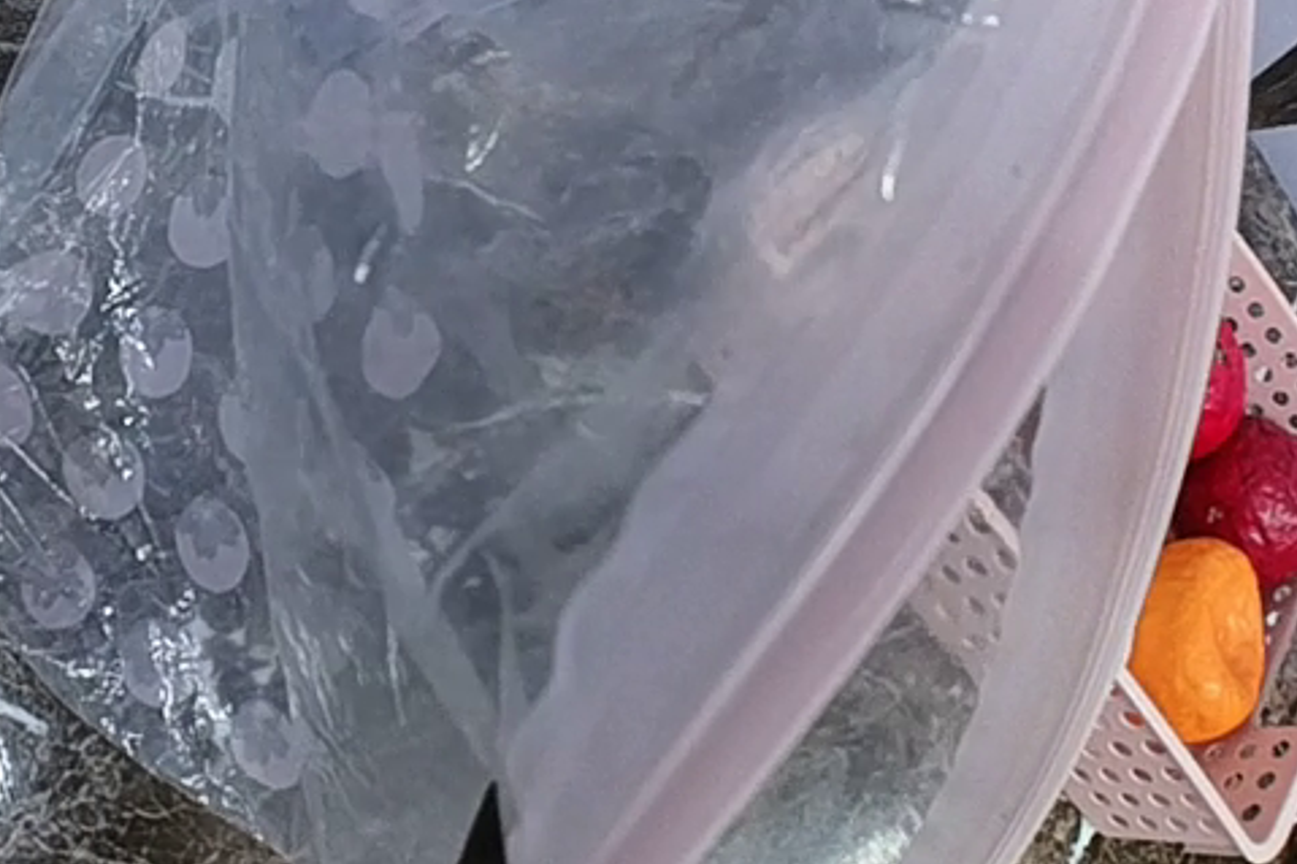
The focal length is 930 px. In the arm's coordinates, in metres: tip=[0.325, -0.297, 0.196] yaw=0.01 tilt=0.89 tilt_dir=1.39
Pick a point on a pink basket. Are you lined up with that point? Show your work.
Pink basket: pixel (1184, 797)
Where the gripper would land if it went straight down: (400, 766)
Offset right in the image: about 0.245 m
Offset up in the image: about -0.038 m
Image right, in the arm's axes = (cos(yaw), sin(yaw)) = (cos(0.01), sin(0.01)) = (1.000, 0.010)
Image up, in the arm's axes = (-sin(yaw), cos(yaw)) = (-0.010, 1.000)
Move = offset right * image right + offset up * image up = 0.245 * (1.000, 0.010) + (-0.038) * (-0.010, 1.000) = (0.245, -0.036) m
New position = tip + move = (0.325, -0.297) + (0.245, -0.036) = (0.570, -0.333) m
Distance to move = sqrt(0.245^2 + (-0.036)^2) = 0.248 m
Lined up (within 0.02 m)? 0.248 >= 0.02, so no
